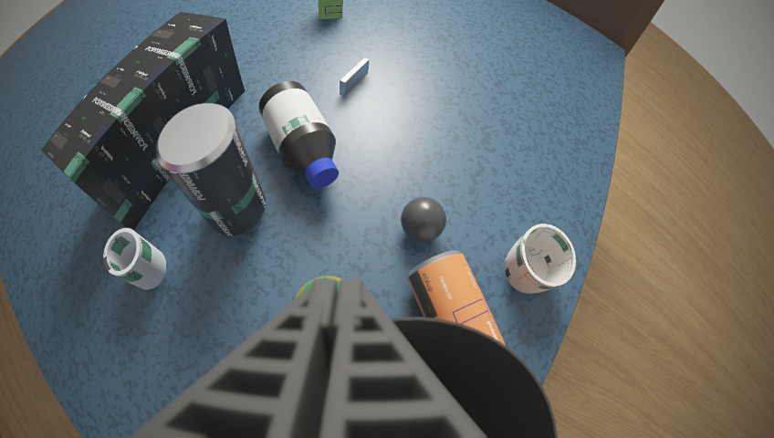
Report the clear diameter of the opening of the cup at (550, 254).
Approx. 5.6 cm
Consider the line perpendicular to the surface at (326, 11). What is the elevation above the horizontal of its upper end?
Approx. 0°
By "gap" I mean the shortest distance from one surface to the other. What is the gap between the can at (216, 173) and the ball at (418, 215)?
Approx. 13.4 cm
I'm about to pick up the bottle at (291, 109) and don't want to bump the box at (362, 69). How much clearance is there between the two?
Approx. 4.7 cm
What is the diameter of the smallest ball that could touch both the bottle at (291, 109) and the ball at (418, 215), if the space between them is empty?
Approx. 7.0 cm
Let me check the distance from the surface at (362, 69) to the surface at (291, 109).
Approx. 14.2 cm
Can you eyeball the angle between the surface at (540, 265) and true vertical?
Approx. 90°
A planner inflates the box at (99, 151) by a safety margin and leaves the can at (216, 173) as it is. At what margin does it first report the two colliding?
Approx. 6.6 cm
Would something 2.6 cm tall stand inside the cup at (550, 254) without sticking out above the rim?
Yes
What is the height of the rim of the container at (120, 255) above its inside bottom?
Approx. 4.6 cm
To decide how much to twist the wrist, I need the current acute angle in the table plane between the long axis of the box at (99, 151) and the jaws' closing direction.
Approx. 65°
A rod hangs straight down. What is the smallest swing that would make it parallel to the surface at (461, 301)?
Approx. 86°
